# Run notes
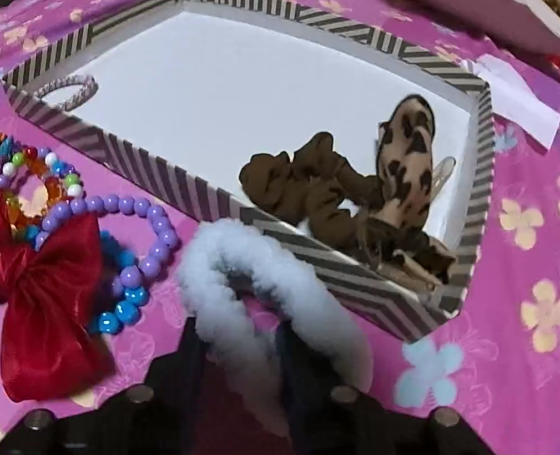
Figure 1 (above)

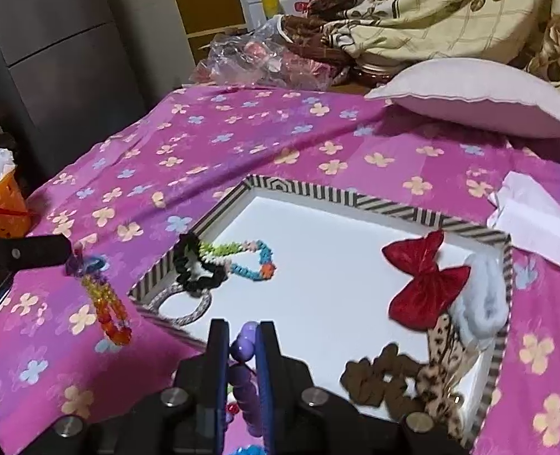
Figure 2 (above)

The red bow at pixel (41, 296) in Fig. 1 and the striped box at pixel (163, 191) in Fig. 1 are 7.7 centimeters apart.
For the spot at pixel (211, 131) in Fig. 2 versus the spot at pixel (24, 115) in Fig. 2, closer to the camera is the spot at pixel (211, 131) in Fig. 2.
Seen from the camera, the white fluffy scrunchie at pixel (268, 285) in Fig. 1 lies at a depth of 11.0 centimeters.
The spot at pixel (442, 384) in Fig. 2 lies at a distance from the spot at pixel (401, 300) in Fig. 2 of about 12.2 centimeters.
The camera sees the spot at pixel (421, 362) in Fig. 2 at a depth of 25.0 centimeters.
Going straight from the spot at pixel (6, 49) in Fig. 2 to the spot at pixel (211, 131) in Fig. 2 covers 94.7 centimeters.
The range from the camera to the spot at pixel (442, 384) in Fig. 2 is 16.8 centimeters.
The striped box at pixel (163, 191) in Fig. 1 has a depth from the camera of 15.9 centimeters.
